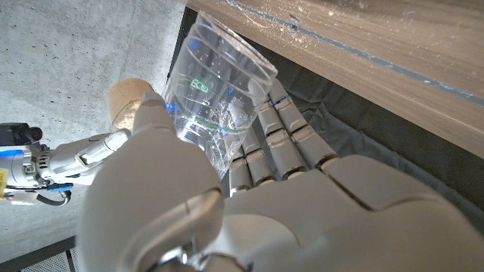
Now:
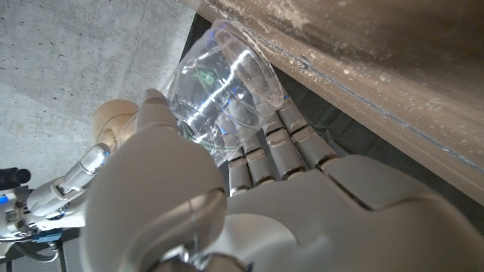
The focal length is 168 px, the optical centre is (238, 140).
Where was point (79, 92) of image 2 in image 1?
[75, 94]
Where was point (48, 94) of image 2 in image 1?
[44, 98]
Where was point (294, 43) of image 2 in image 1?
[283, 1]
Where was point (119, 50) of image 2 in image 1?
[112, 49]
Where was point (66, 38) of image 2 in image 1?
[59, 39]
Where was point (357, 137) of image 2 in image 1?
[350, 106]
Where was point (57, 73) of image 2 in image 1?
[52, 76]
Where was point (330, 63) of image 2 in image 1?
[316, 12]
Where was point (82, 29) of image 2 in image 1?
[74, 29]
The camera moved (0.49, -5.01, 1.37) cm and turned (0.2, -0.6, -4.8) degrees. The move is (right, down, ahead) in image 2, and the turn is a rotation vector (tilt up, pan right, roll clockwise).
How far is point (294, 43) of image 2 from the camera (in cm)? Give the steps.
Same point in image 1: (283, 1)
Lens distortion: small, but non-square pixels can throw off triangulation
Estimated depth ≈ 18.8 cm
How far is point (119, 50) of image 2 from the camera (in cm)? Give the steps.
Same point in image 1: (112, 49)
Lens distortion: small, but non-square pixels can throw off triangulation
Estimated depth ≈ 73.9 cm
